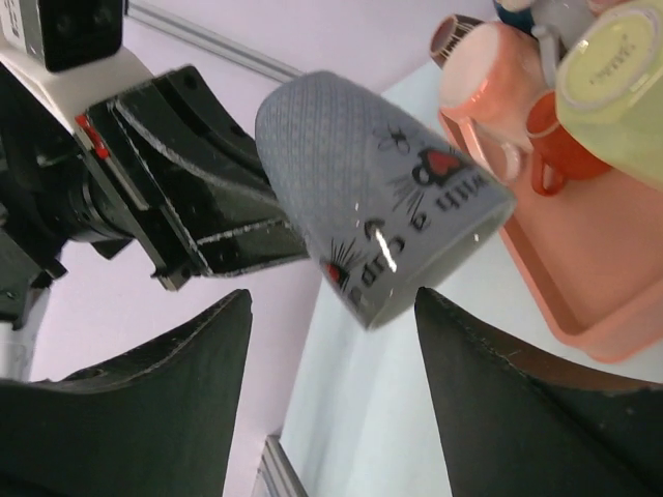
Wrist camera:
How far is pixel <374, 350> from me, looking through this camera? Report lengths in inches. No need to be exact. Format: JSON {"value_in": 22}
what's the real distance pixel <256, 409> to pixel <551, 343>
Report lengths in inches. No need to be exact. Format: JSON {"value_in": 26}
So which is further, pixel <256, 409> or pixel <137, 121>? Format: JSON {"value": "pixel <256, 409>"}
What distance separates pixel <482, 375> from the camera? Report lengths in inches. No need to be exact. Format: JSON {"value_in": 3}
So how far away from us is pixel <629, 27> in this picture? Report lengths in inches. No need to be exact. Format: JSON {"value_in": 7}
